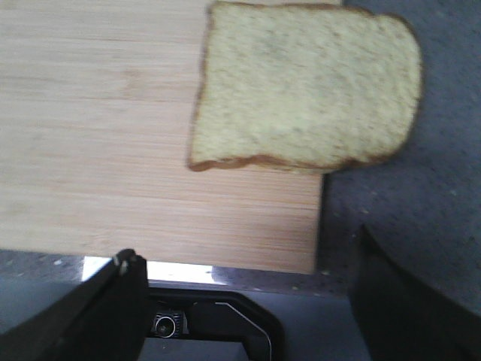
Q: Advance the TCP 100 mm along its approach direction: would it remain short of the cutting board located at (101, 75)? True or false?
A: True
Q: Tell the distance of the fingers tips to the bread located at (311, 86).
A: My estimate: 6.2 in.
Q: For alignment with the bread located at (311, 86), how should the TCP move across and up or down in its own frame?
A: To line the gripper up with the bread located at (311, 86) in its own frame, it should move 1.7 in to the right and 1.5 in up.
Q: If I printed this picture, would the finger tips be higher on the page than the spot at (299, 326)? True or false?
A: True.
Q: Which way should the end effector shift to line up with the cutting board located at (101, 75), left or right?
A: Left, I think.
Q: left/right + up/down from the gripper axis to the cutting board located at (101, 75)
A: The gripper should go 4.2 in to the left and 1.6 in up.
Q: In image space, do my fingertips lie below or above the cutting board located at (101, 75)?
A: The fingertips appear below the cutting board located at (101, 75) in the photo.
